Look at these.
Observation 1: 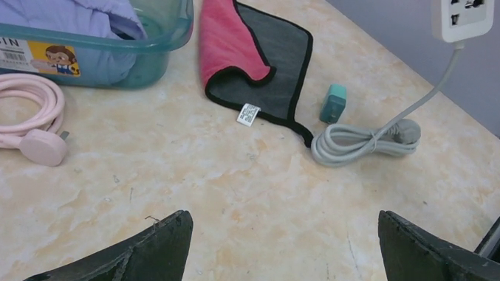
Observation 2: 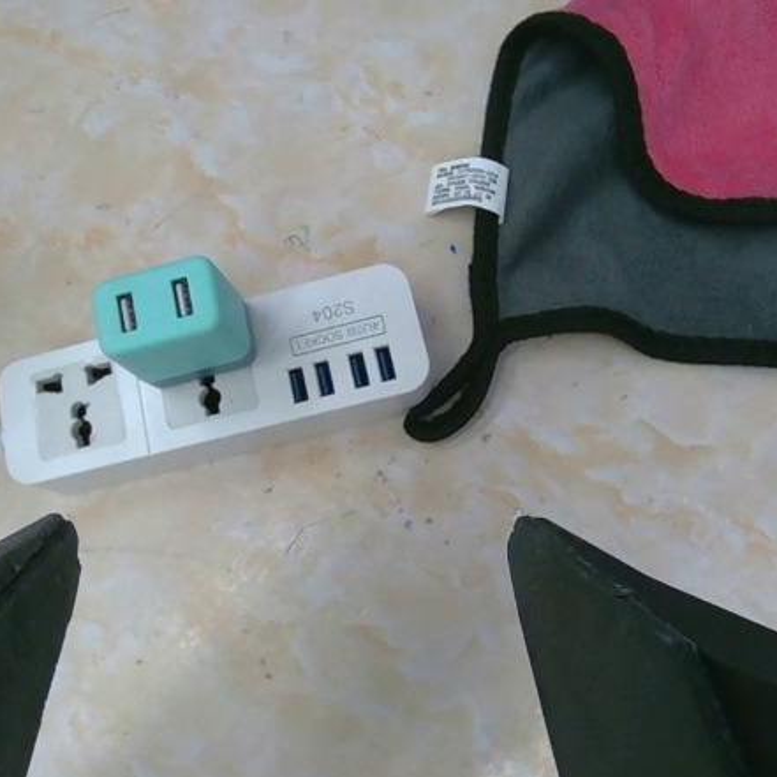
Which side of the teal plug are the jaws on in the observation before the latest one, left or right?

left

